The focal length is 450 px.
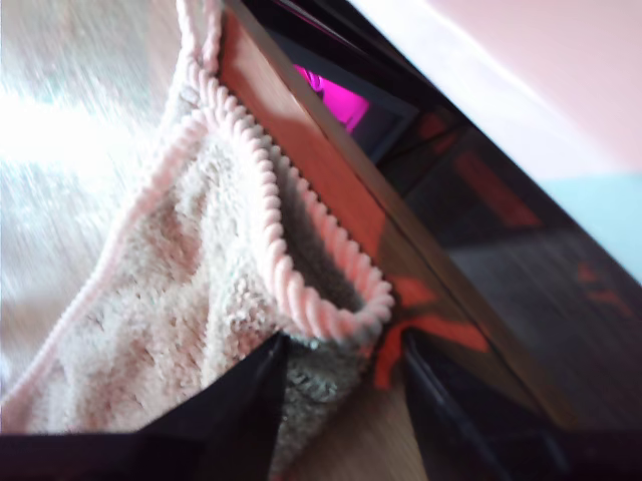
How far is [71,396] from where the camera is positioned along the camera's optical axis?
0.718ft

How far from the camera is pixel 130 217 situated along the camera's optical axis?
0.620 feet

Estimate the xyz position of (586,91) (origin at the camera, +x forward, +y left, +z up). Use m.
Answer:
(0.103, -0.058, 0.035)

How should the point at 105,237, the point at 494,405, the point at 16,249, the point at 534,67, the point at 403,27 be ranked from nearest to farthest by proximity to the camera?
the point at 494,405
the point at 534,67
the point at 403,27
the point at 105,237
the point at 16,249

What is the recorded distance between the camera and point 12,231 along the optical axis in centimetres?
31.5

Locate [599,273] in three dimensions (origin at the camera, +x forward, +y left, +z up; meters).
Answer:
(0.103, -0.062, -0.006)

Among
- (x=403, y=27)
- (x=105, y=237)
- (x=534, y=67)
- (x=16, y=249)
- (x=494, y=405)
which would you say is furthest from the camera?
(x=16, y=249)

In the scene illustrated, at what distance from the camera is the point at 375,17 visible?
0.457 ft

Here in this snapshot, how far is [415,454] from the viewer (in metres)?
0.127

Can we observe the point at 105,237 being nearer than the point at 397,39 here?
No

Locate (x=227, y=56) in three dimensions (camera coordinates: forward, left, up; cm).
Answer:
(17.9, 4.0, 7.4)

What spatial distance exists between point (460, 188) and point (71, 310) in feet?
0.652

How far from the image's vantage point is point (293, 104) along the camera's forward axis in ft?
0.513

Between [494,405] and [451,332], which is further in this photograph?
[451,332]

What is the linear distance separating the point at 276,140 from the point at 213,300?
6.0cm

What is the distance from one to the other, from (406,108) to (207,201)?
0.078 meters

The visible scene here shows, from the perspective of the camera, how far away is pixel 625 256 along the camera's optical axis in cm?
9.9

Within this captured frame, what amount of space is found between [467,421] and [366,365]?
0.159 ft

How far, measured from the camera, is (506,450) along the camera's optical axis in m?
0.069

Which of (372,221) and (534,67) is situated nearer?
(534,67)

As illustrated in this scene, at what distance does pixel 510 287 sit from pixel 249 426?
2.84 inches

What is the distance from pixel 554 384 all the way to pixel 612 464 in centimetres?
6.3

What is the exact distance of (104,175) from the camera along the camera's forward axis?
236mm
